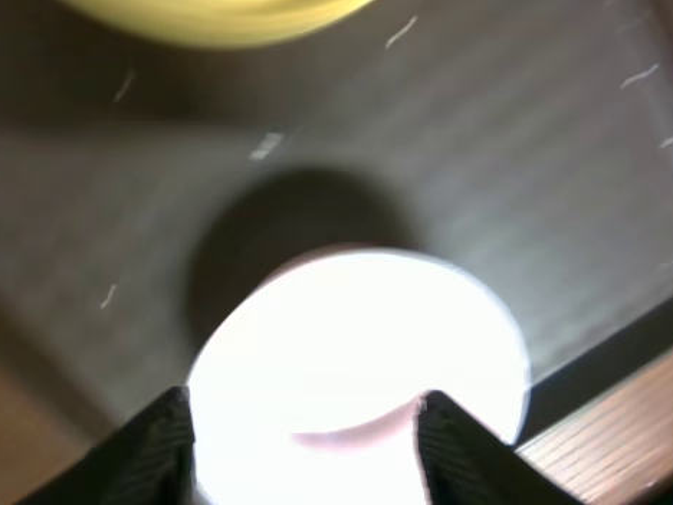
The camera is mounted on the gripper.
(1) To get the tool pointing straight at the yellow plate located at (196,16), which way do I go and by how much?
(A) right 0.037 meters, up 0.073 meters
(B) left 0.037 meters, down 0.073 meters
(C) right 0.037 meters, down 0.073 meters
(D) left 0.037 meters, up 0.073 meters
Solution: (D) left 0.037 meters, up 0.073 meters
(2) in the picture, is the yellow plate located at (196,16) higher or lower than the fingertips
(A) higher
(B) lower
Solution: (A) higher
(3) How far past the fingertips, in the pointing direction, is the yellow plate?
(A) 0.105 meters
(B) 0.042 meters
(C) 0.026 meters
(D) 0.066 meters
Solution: (A) 0.105 meters
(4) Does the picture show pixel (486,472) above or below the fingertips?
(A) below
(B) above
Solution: (A) below
